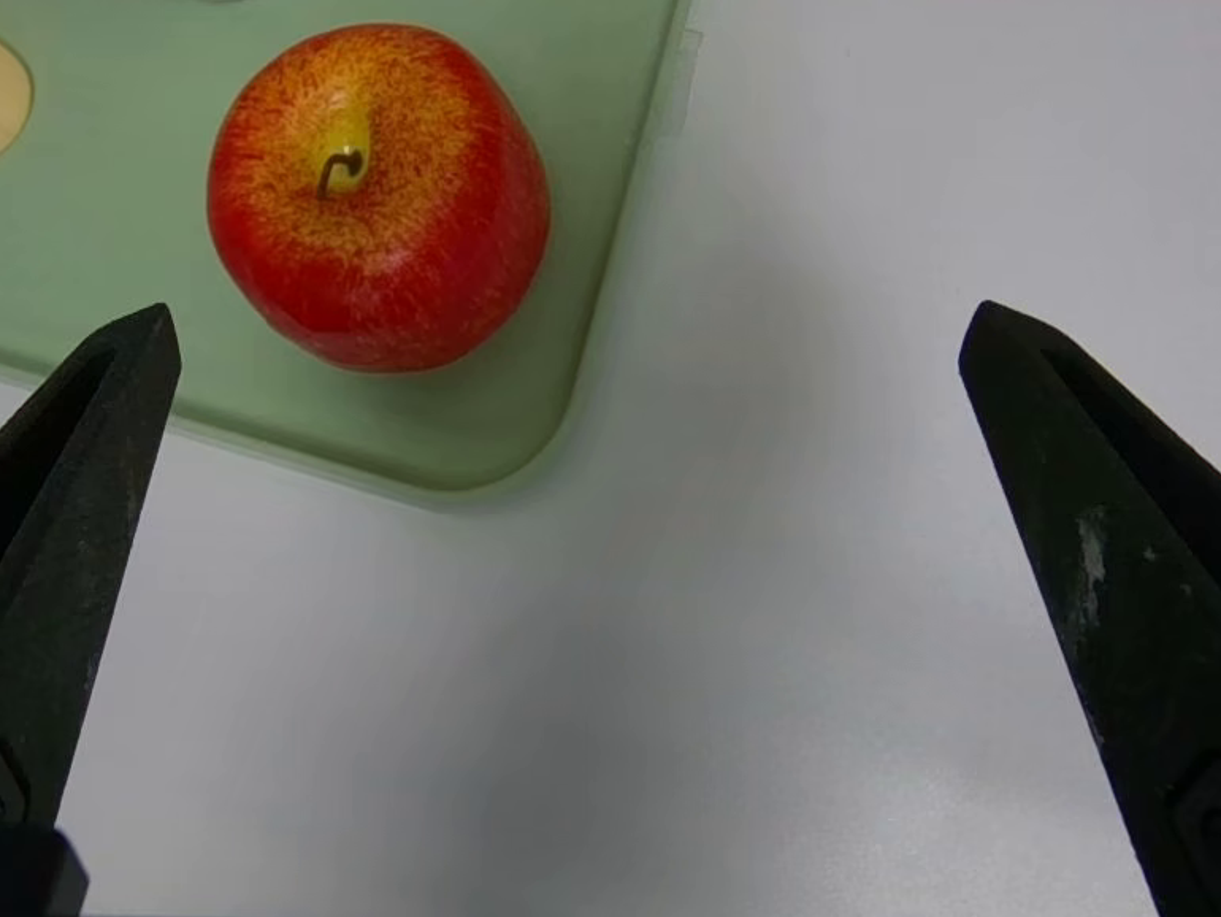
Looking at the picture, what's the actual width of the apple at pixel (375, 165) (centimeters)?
7 cm
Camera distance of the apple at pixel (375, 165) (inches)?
9 in
